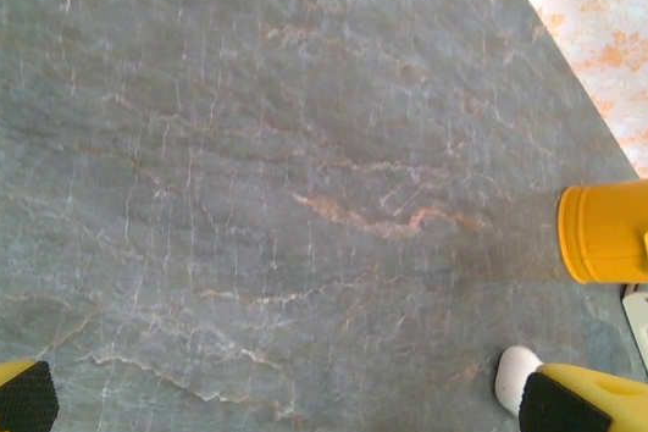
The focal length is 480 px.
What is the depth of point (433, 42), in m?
0.335
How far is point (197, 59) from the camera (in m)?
0.214
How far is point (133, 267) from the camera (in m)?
0.187
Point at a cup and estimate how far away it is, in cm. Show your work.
Pixel: (618, 231)
Edge pixels: (617, 183), (617, 282)
Size in pixels = 282 - 183 = 99 px
True size ≈ 8.5 cm
Distance = focal length × true size / size in pixels = 480 × 8.5 / 99 = 41.2 cm
